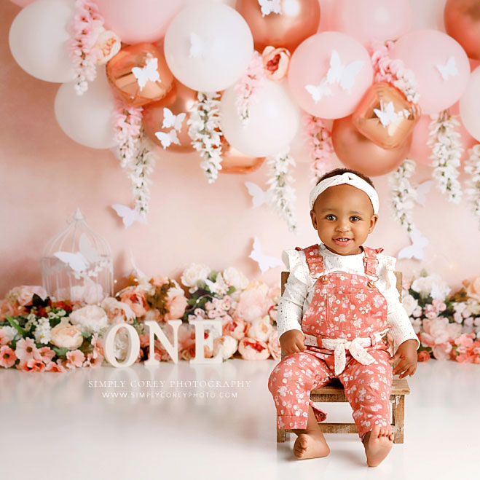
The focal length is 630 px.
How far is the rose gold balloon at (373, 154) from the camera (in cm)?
259.2
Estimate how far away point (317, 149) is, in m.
2.684
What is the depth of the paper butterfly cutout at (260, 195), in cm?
316.0
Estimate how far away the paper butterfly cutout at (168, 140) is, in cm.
256.4
